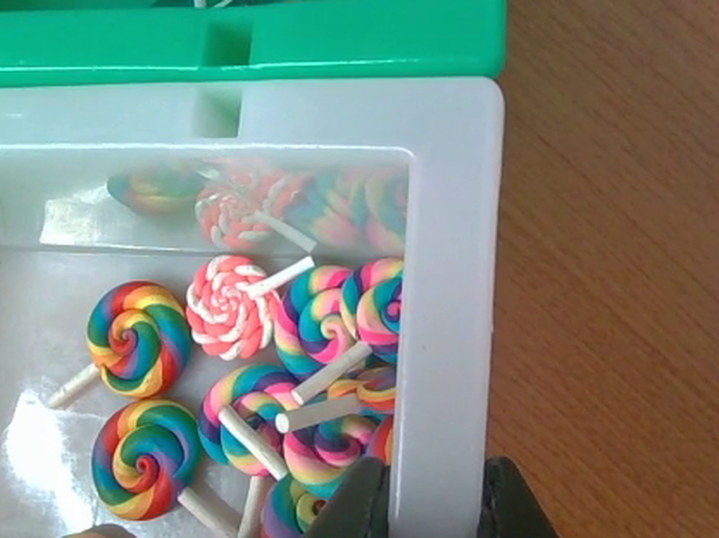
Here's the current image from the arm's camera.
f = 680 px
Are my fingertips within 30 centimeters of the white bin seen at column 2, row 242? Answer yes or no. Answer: Yes.
